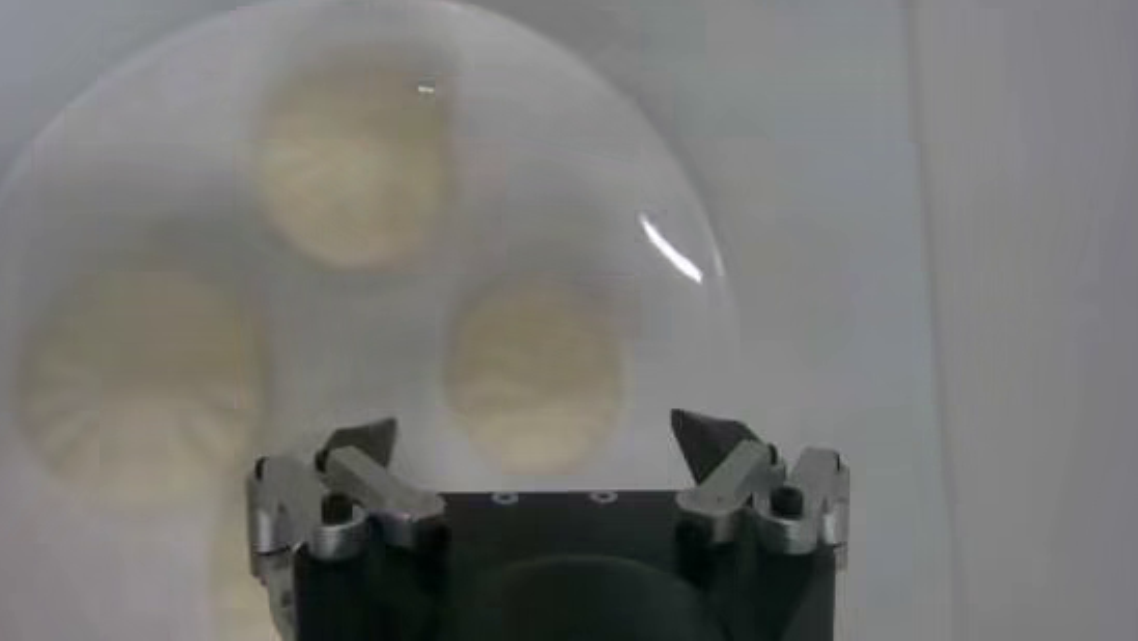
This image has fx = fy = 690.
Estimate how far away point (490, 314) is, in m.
0.314
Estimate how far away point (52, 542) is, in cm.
24.4
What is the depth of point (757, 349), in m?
0.368
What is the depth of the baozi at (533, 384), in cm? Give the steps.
Actual span: about 8.7 cm
Edge pixels: (533, 283), (533, 471)
Span in pixels = 471 - 283 = 188 px
Distance from the camera = focal length * actual span / span in pixels = 690 * 8.7 / 188 = 31.9 cm
